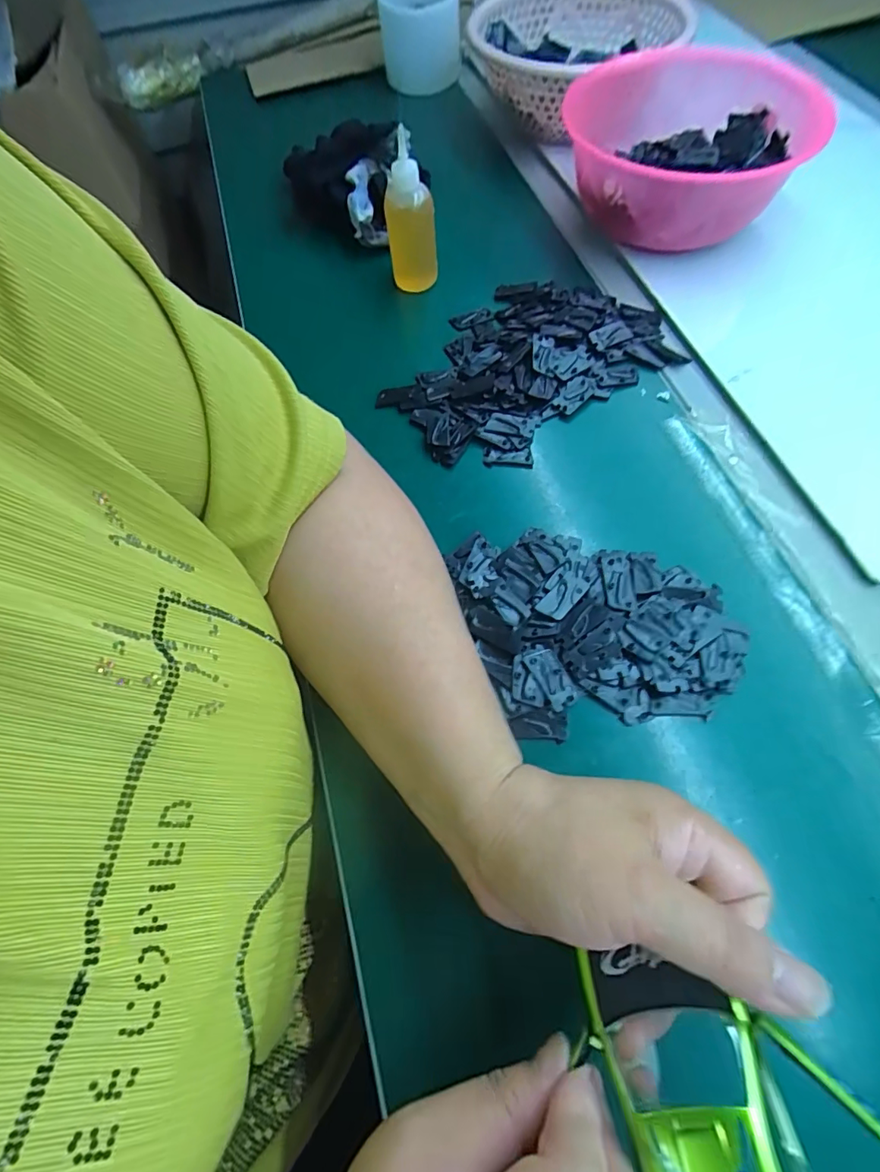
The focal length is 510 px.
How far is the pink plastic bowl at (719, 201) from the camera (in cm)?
42.8
